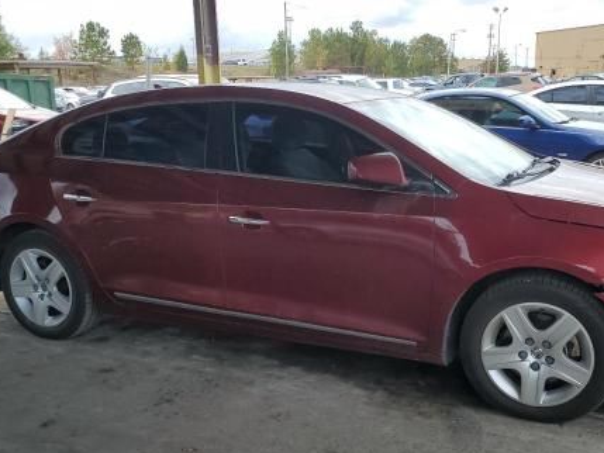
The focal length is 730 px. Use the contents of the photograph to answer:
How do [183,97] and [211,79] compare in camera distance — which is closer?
[183,97]

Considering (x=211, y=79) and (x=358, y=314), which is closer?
(x=358, y=314)

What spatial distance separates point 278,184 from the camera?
12.6 feet

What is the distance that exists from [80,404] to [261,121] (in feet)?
5.73

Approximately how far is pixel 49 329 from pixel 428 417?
2543 mm

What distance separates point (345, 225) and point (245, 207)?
59 centimetres

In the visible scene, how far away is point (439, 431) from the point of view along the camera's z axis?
3.37 m

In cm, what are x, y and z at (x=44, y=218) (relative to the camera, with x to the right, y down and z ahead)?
(-156, -4, 459)

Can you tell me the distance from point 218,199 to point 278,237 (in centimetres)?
41

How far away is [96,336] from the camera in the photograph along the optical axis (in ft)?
15.8

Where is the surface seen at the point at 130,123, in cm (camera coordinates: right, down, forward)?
(-99, -60, 440)

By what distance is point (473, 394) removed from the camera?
374 centimetres

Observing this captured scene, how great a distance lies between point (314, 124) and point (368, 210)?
573 mm

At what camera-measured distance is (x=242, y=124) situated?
4035mm

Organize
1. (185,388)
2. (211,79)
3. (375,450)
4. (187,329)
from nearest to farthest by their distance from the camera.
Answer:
(375,450) → (185,388) → (187,329) → (211,79)

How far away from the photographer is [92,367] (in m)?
4.30

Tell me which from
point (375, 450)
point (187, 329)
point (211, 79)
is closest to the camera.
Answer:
point (375, 450)

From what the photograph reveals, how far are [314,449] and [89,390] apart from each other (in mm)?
1398

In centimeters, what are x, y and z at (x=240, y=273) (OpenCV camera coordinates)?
(-33, 26, 401)

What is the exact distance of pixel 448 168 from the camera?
3.55m

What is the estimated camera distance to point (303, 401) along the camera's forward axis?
3.75 meters

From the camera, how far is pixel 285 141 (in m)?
3.91

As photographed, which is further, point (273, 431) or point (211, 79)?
point (211, 79)
